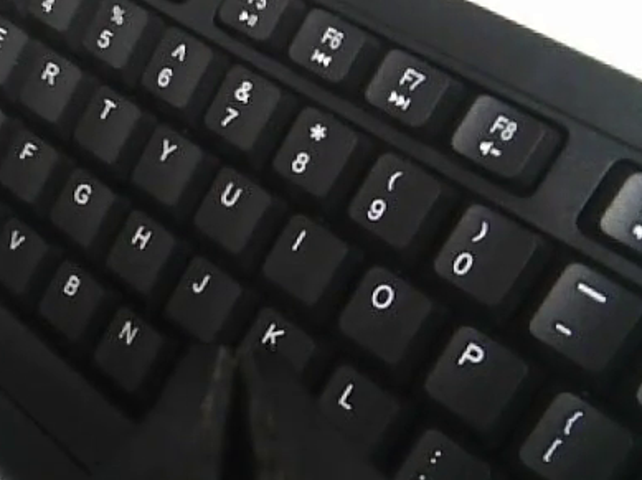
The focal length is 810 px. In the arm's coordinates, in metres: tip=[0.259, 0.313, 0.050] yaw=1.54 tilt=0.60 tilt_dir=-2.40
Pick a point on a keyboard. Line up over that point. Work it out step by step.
Keyboard: pixel (88, 119)
Where the gripper would land: (322, 404)
Gap right in the image ≈ -0.058 m
Gap up in the image ≈ 0.060 m
Image right, in the arm's axes = (cos(yaw), sin(yaw)) = (cos(1.54), sin(1.54)) = (0.031, 1.000)
Image up, in the arm's axes = (-sin(yaw), cos(yaw)) = (-1.000, 0.031)
Move = gap right × image right + gap up × image up = -0.058 × (0.031, 1.000) + 0.060 × (-1.000, 0.031) = (-0.062, -0.056) m
Target = tip + move = (0.259, 0.313) + (-0.062, -0.056) = (0.197, 0.257) m
Length of the move = √((-0.062)² + (-0.056)²) = 0.084 m
Lined up before moving (within 0.02 m)? 0.084 ≥ 0.02, so no
